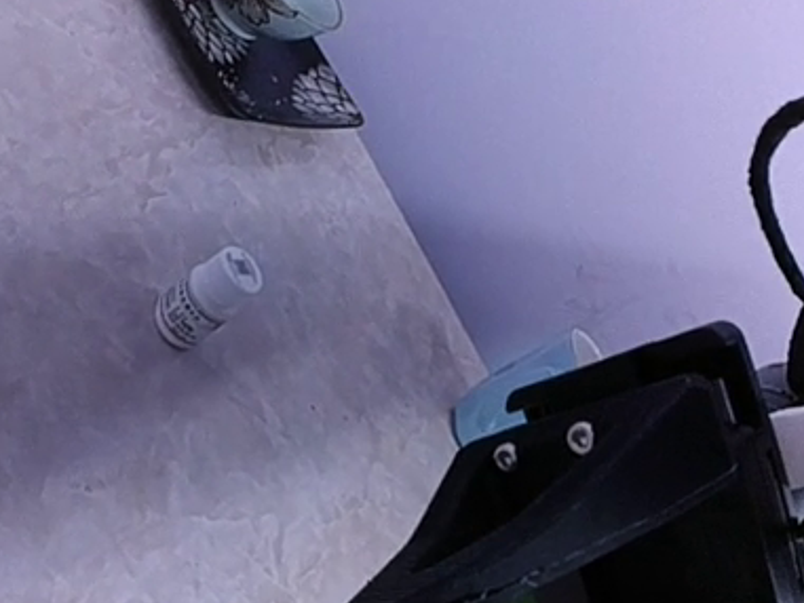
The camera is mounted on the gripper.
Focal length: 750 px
- the small white vial width: 2.7 cm
- the small white vial camera distance: 32.8 cm
